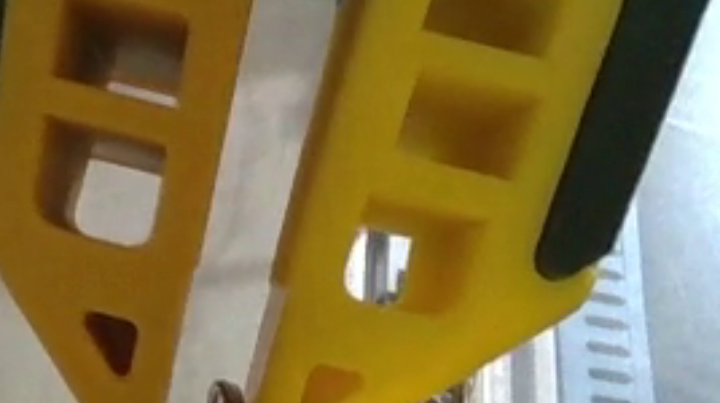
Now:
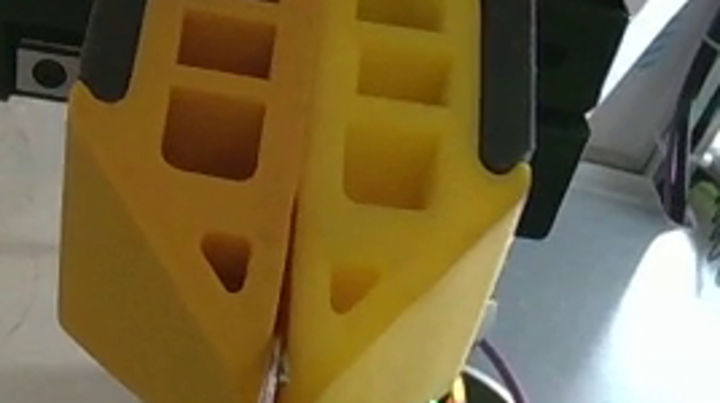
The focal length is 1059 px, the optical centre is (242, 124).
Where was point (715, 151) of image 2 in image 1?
out of view
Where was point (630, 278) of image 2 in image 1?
out of view
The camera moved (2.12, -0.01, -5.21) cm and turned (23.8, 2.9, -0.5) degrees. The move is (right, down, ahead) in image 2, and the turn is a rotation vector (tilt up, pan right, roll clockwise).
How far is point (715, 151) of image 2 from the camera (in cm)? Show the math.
In image 1: out of view, so can't triangulate
Depth ≈ 77.5 cm
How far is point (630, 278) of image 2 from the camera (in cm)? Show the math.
In image 1: out of view, so can't triangulate
Depth ≈ 68.9 cm
